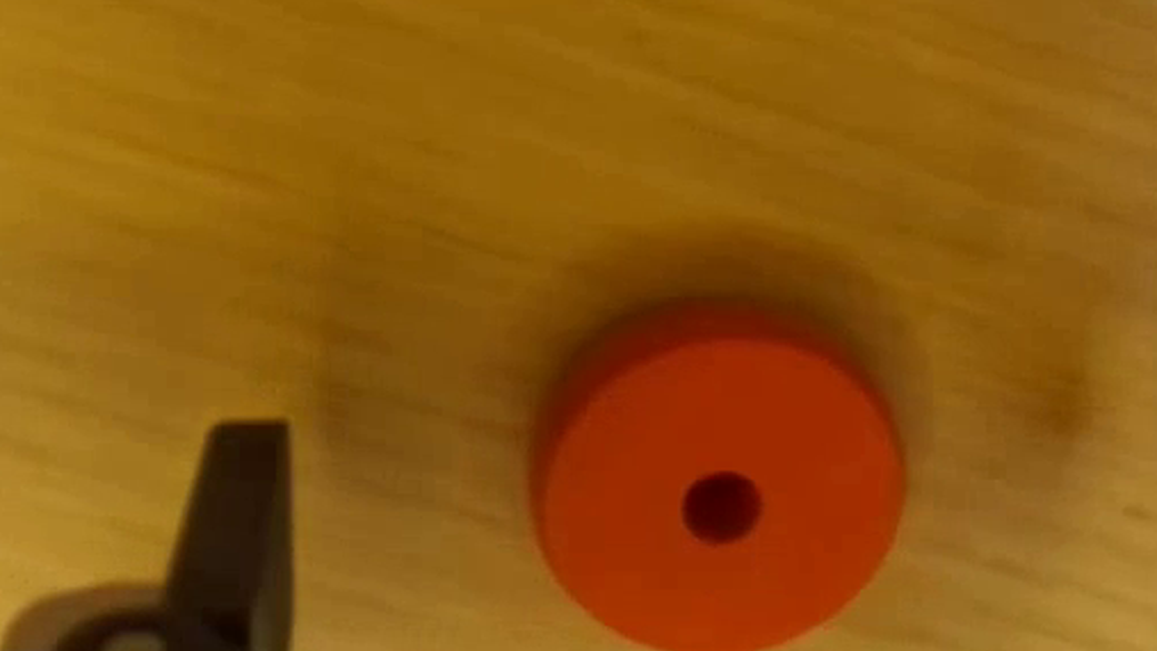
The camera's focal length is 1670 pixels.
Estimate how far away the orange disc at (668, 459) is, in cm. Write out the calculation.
Actual size ≈ 3.6 cm
Edges: (553, 401), (879, 565)
Size in the image = sqrt((879 - 553)^2 + (565 - 401)^2) = 365 px
Distance from the camera = focal length * actual size / size in the image = 1670 * 3.6 / 365 = 16.5 cm
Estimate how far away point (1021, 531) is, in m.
0.175
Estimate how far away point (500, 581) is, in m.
0.177
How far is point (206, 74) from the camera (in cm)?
15.7
